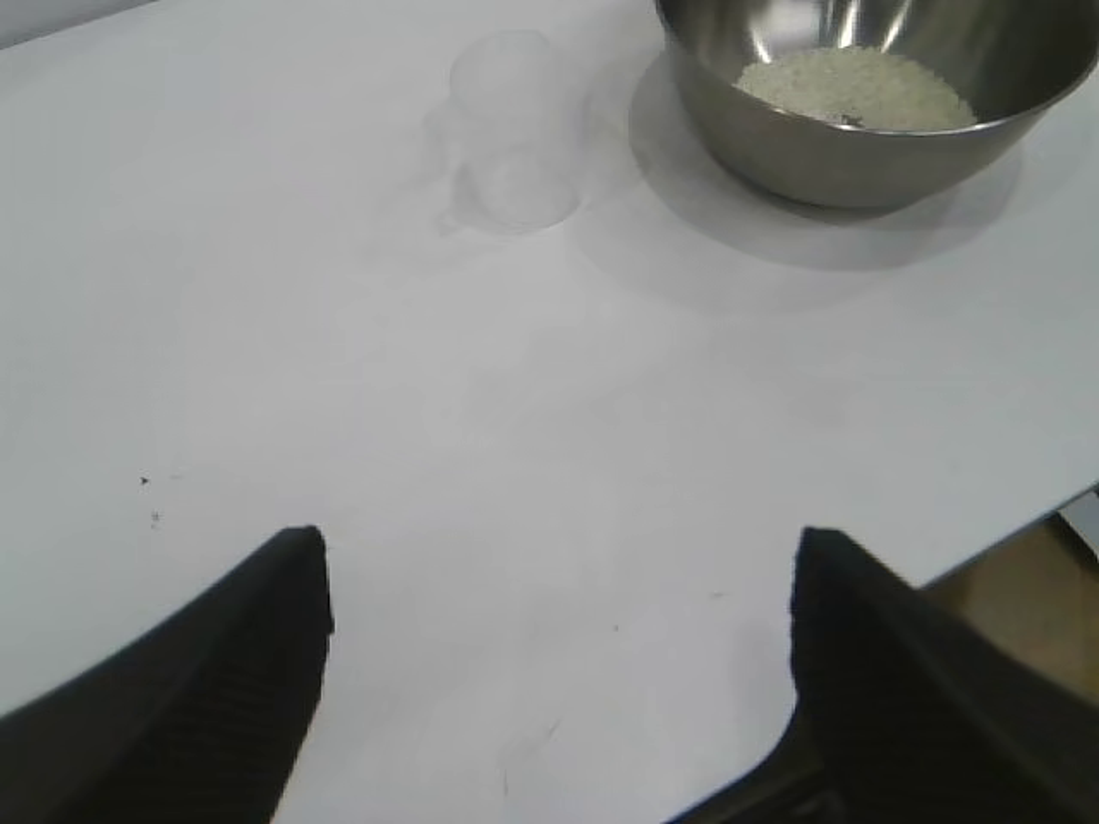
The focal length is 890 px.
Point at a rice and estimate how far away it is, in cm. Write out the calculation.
Location: (856, 86)
Edges: (746, 69), (967, 103)
Size in the image = sqrt((967 - 746)^2 + (103 - 69)^2) = 224 px
Actual size: about 11.9 cm
Depth = focal length * actual size / size in the image = 890 * 11.9 / 224 = 47.3 cm
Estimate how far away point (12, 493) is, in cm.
38.0
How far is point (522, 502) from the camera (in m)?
0.37
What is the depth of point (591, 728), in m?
0.32
